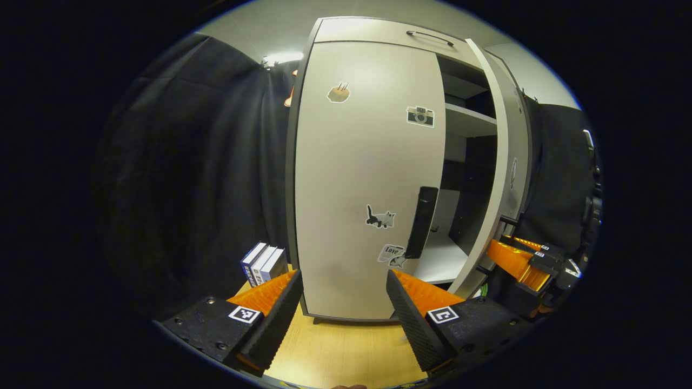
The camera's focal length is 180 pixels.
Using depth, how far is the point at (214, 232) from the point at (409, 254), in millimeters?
801 millimeters
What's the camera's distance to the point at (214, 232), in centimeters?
61.5 centimeters
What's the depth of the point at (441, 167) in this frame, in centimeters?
25.5 centimeters
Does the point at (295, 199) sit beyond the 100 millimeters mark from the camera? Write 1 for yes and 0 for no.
1
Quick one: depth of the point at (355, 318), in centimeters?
41.0 centimeters
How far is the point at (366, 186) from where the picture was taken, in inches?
10.8 inches
